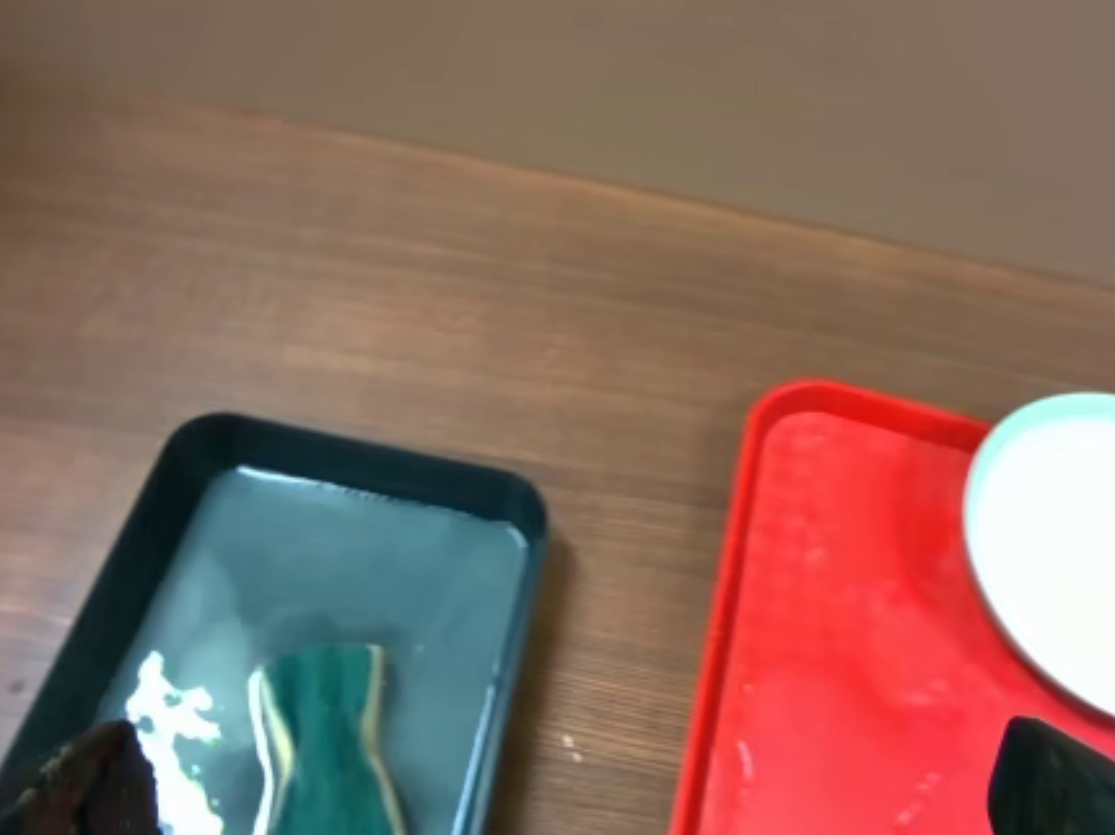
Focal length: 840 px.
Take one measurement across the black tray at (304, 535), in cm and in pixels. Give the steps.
True size ≈ 18.5 cm
Edge pixels: (65, 643), (498, 739)
Apparent size = √((498 − 65)² + (739 − 643)²) = 444 px
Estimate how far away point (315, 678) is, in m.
0.355
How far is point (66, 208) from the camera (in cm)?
51.7
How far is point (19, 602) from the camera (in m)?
0.389
